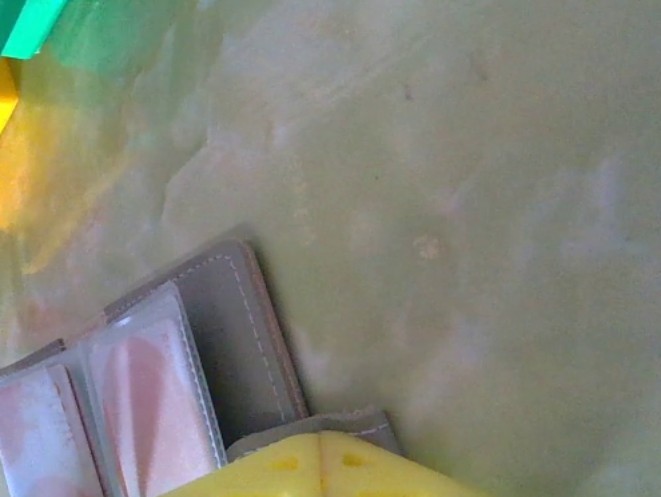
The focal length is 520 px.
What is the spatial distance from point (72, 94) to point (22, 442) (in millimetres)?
113

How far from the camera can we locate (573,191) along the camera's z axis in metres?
0.068

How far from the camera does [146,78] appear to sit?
0.413ft

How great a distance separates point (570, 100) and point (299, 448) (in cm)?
6.4

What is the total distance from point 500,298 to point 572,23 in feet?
0.122

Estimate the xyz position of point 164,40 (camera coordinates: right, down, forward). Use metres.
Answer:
(-0.039, -0.048, 0.120)

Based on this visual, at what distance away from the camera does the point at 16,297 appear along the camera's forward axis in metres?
0.195

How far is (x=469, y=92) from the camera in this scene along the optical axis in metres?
0.075

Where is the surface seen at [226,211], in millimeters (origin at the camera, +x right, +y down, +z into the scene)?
(-23, -8, 112)

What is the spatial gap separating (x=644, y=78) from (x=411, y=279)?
0.135 ft

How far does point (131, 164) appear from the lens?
0.134 metres

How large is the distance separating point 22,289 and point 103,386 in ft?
0.296

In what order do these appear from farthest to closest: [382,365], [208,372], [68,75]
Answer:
[68,75], [208,372], [382,365]

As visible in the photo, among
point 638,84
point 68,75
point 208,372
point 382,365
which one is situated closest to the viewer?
point 638,84

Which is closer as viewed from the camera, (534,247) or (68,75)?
(534,247)

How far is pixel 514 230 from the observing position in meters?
0.073

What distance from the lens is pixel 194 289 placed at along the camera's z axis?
0.111 metres

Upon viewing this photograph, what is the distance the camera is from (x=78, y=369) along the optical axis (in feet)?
0.456

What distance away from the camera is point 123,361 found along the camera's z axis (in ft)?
0.388

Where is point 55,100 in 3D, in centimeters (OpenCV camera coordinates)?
(-8.5, -4.6, 15.8)

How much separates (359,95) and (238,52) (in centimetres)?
3.2

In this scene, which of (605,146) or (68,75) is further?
(68,75)

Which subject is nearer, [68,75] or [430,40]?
[430,40]
